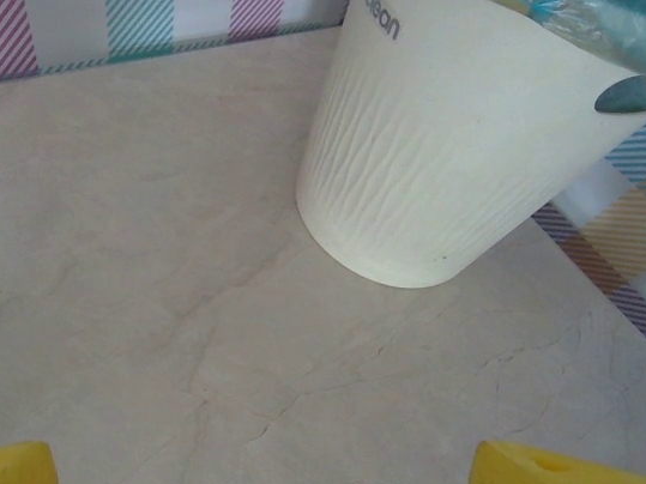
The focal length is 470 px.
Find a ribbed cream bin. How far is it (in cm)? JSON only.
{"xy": [446, 156], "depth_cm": 34.3}
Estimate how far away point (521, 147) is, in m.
0.316
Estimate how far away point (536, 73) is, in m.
0.280
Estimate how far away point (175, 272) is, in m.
0.444
